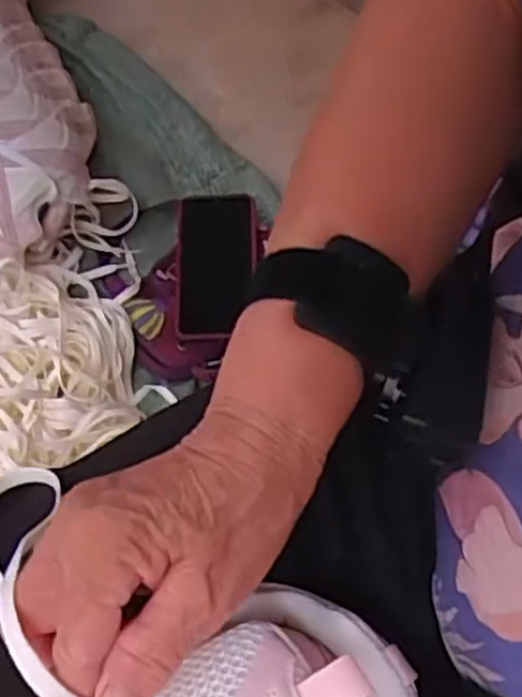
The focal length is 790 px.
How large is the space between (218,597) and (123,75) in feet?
2.745

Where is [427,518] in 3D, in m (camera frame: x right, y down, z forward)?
(0.075, 0.077, 0.353)

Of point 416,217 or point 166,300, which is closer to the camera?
point 416,217

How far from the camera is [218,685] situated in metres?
0.262

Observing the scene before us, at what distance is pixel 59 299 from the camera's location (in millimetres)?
803

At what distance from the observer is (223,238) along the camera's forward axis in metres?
0.872

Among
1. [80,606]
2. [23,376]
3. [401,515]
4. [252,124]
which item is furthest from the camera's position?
[252,124]

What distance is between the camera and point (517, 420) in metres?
0.308

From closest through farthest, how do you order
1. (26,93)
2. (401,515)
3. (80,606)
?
(80,606) → (401,515) → (26,93)

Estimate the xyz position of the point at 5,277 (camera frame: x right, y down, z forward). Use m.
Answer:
(-0.262, -0.071, 0.816)

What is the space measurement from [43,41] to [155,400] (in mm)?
442

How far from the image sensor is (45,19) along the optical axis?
1012 mm

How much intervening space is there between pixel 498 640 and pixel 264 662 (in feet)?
0.322

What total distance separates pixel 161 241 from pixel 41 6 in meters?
0.366

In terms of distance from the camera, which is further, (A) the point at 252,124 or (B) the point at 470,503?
(A) the point at 252,124

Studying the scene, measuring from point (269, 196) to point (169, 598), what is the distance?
2.303 ft

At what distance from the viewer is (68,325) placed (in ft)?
2.559

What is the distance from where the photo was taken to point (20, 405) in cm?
73.3

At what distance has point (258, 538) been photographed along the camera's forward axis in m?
0.253

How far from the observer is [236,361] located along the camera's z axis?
0.936 ft

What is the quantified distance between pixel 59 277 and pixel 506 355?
61.0cm

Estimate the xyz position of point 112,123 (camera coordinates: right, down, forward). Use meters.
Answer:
(-0.179, -0.262, 0.978)

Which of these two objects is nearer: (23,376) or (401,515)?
(401,515)
